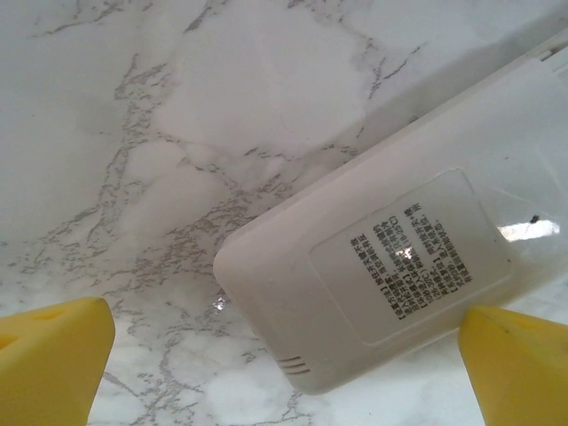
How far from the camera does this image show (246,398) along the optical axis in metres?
0.117

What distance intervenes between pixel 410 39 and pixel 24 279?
0.454ft

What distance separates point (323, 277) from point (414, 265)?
0.022 meters

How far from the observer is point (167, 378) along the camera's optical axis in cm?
11.7

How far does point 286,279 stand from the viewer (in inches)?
3.47

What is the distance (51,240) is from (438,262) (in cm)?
11.5

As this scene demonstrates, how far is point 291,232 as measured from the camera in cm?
8.6

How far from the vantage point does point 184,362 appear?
116 mm

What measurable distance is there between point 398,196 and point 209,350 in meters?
0.078

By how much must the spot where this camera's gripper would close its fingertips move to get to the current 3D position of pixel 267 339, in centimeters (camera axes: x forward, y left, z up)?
(-0.2, 0.5, -0.5)

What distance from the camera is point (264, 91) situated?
96 millimetres

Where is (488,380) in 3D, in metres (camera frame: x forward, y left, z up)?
(0.082, -0.049, -0.040)

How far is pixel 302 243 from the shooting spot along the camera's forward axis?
0.086 meters

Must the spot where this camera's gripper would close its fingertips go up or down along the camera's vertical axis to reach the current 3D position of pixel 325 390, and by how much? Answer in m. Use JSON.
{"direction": "down", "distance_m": 0.020}

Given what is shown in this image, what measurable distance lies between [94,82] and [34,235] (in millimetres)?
53

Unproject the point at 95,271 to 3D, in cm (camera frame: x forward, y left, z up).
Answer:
(11.1, 6.0, -1.9)

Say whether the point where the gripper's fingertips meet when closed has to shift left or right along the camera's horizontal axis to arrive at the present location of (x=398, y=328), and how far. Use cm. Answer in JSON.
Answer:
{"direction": "right", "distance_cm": 2.9}

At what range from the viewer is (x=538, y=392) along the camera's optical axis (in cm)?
6.7

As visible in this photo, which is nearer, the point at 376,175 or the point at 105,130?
the point at 376,175

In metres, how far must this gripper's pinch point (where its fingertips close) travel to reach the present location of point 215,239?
0.032

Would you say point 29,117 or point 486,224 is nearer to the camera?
point 486,224

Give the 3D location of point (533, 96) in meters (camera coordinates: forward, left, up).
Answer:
(0.078, -0.057, 0.026)

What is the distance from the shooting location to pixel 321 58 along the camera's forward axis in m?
0.093

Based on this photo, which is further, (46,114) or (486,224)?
(46,114)
